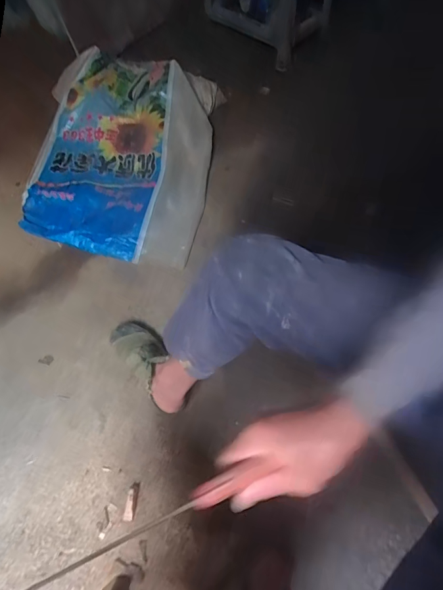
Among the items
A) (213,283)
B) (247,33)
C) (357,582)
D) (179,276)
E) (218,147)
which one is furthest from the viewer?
(247,33)

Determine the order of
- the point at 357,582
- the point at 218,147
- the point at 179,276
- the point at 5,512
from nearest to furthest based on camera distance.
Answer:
1. the point at 357,582
2. the point at 5,512
3. the point at 179,276
4. the point at 218,147

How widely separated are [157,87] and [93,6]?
0.453 metres

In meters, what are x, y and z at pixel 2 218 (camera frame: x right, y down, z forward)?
(-0.631, -0.220, 1.076)

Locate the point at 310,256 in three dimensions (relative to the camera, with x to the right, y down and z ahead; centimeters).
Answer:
(11.6, -5.0, 48.7)

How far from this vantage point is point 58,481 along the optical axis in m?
0.797

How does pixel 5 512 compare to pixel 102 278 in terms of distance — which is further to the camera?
pixel 102 278

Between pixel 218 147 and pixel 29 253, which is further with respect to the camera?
pixel 218 147

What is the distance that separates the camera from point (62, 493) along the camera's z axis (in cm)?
78.8

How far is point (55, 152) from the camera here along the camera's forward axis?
1.209 m

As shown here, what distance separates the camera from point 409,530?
2.375 ft

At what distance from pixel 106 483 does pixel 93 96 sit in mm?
1171

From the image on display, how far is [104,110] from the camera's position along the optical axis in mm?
1230

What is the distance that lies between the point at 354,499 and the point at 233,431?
0.282 m

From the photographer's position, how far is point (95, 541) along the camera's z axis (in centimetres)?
74.1

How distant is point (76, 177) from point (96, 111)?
0.258m

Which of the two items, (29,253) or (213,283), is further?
(29,253)

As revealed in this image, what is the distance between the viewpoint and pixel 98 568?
0.724 meters

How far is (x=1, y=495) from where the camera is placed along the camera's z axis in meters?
0.785

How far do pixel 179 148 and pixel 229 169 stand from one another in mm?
180

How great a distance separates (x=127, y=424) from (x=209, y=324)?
1.364 ft

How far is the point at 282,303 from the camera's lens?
0.476m

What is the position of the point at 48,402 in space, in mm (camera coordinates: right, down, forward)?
(-403, 250, 871)
